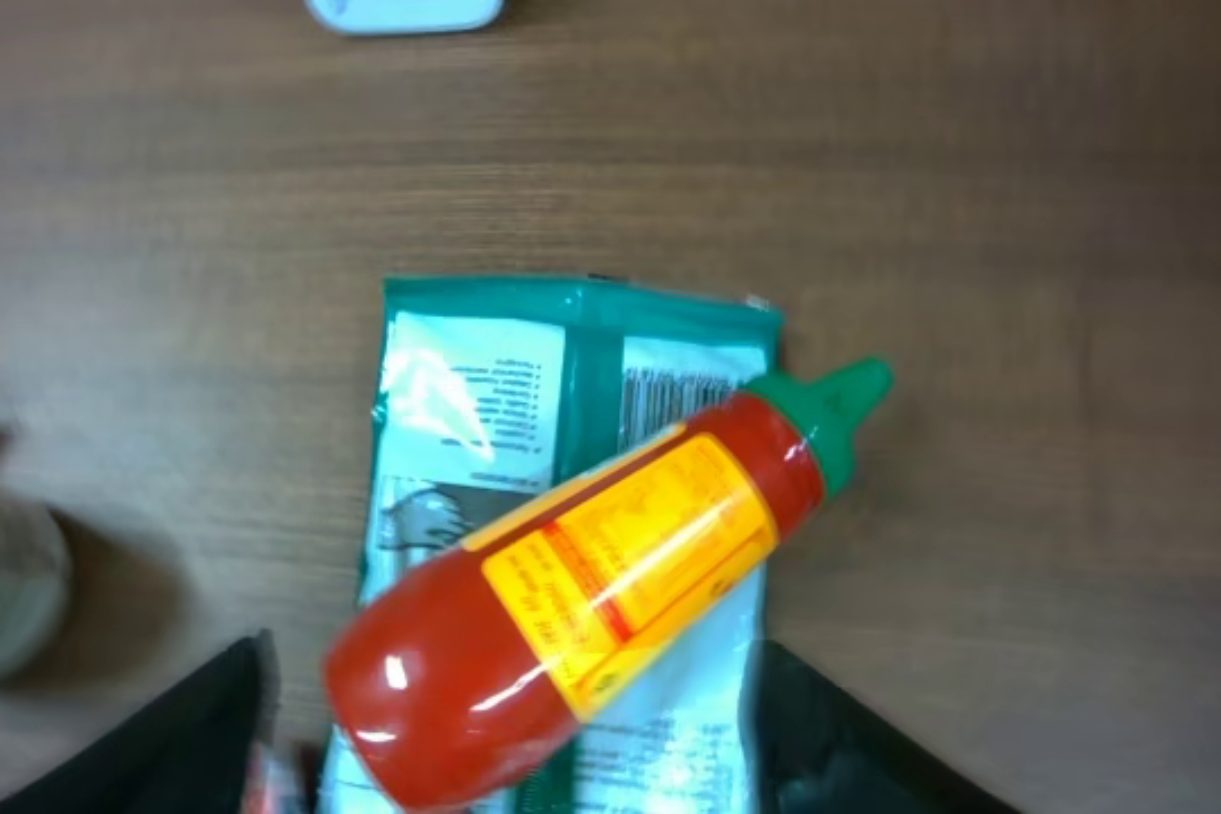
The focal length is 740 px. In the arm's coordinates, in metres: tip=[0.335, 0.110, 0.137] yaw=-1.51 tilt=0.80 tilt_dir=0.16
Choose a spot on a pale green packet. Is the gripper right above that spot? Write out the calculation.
Pale green packet: pixel (543, 369)
Going straight down, the gripper lands at: (545, 681)
Gap right in the image ≈ -0.003 m
Gap up in the image ≈ 0.100 m
Image right, in the arm's axes = (cos(yaw), sin(yaw)) = (cos(-1.51), sin(-1.51)) = (0.061, -0.998)
Image up, in the arm's axes = (-sin(yaw), cos(yaw)) = (0.998, 0.061)
Move = gap right * image right + gap up * image up = -0.003 * (0.061, -0.998) + 0.100 * (0.998, 0.061) = (0.100, 0.009) m
New position = tip + move = (0.335, 0.110) + (0.100, 0.009) = (0.435, 0.119) m
Distance to move = sqrt(0.100^2 + 0.009^2) = 0.100 m
Lined up (within 0.02 m)? 0.100 >= 0.02, so no
